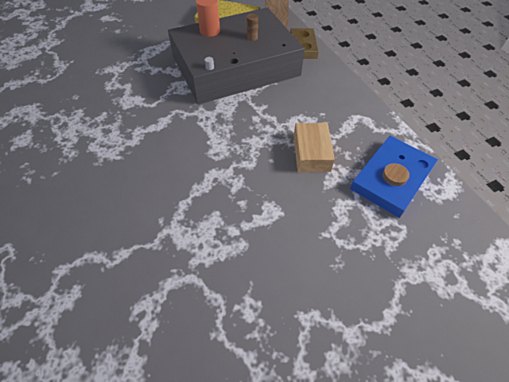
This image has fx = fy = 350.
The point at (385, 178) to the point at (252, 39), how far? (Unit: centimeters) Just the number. 31.4
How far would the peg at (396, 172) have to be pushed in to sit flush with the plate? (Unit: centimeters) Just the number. 0.8
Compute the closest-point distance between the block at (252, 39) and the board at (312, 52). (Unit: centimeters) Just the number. 1.0
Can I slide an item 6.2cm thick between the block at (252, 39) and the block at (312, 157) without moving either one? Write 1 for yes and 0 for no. 1
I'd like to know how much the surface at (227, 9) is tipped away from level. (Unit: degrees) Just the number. 0
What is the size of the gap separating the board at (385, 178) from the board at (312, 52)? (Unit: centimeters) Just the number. 22.2
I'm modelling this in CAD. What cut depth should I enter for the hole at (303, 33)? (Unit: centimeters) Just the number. 0.6
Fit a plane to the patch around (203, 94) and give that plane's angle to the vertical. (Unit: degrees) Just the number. 0
